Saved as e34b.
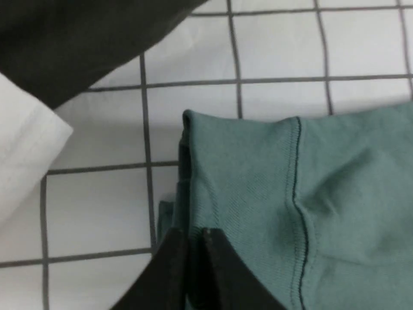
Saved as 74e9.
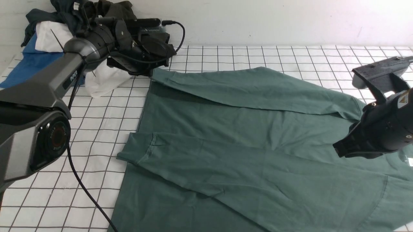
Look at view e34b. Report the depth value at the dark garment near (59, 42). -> 0.155 metres
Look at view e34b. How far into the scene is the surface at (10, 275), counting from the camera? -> 0.160 metres
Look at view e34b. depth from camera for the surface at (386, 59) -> 0.209 metres
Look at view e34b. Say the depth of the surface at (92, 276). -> 0.165 metres
